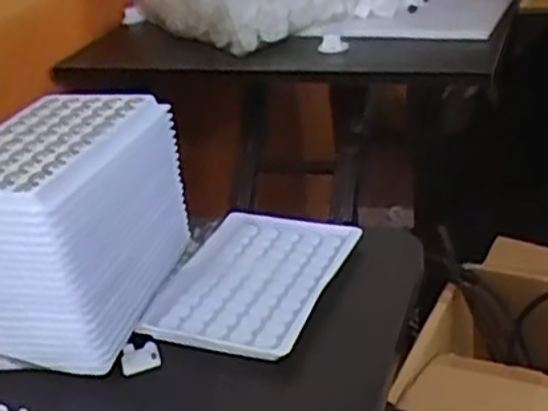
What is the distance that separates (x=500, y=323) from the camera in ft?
2.215

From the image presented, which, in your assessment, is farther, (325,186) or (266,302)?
(325,186)

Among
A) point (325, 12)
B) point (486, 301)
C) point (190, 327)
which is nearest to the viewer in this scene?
point (190, 327)

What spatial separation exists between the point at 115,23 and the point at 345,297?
0.616 m

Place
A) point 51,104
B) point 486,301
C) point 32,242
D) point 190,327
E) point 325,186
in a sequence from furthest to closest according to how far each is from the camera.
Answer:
point 325,186 → point 486,301 → point 51,104 → point 190,327 → point 32,242

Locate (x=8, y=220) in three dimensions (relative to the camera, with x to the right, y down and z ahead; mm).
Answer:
(-131, 7, 396)

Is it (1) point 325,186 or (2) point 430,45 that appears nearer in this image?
(2) point 430,45

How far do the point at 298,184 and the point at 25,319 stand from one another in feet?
2.018

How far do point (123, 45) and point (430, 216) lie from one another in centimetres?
46.1

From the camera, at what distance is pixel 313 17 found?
0.867m

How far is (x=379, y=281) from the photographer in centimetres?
52.2

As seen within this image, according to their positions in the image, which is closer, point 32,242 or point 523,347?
point 32,242

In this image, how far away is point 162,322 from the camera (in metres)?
0.453

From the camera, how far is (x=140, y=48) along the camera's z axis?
1.028 m

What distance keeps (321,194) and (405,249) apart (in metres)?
0.521

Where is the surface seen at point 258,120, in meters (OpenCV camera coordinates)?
(-0.017, -0.098, 0.905)

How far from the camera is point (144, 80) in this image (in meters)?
0.876

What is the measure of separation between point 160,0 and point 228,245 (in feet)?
1.520

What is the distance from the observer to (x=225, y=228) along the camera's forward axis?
53.8 centimetres

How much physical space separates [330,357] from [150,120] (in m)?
0.207

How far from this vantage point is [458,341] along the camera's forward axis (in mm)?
690

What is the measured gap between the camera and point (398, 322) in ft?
1.763

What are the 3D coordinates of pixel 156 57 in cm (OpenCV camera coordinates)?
(-15.1, -19.0, 102.1)
